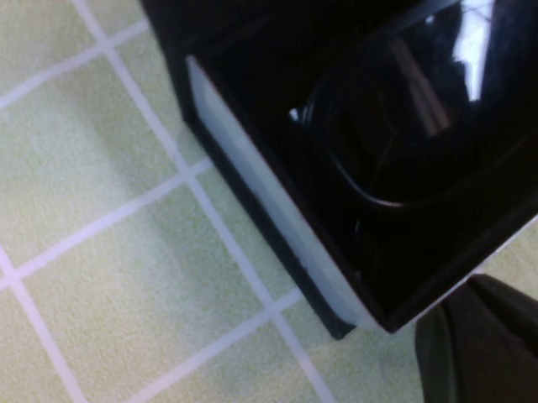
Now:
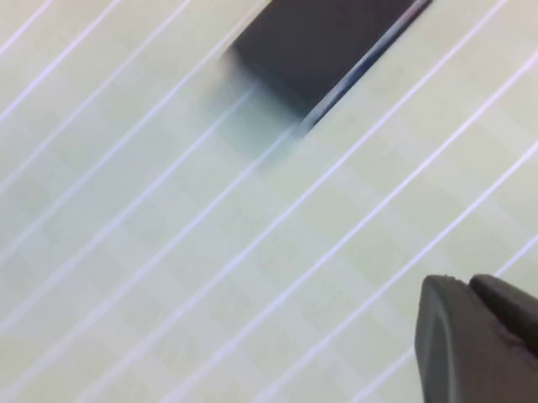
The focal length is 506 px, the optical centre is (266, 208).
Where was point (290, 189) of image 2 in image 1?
out of view
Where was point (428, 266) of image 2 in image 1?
out of view
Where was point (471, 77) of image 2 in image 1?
out of view
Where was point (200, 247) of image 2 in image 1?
out of view
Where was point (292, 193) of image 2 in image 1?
out of view
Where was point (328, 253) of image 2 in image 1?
out of view
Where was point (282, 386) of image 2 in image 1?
out of view
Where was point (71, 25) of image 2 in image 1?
out of view
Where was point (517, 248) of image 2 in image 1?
out of view
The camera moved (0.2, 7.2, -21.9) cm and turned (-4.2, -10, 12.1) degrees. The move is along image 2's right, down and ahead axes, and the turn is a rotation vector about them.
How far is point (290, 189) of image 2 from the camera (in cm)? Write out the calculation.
In image 1: out of view, so can't triangulate
Estimated depth ≈ 34.1 cm
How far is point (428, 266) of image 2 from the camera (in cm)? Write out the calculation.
In image 1: out of view, so can't triangulate
Estimated depth ≈ 31.5 cm
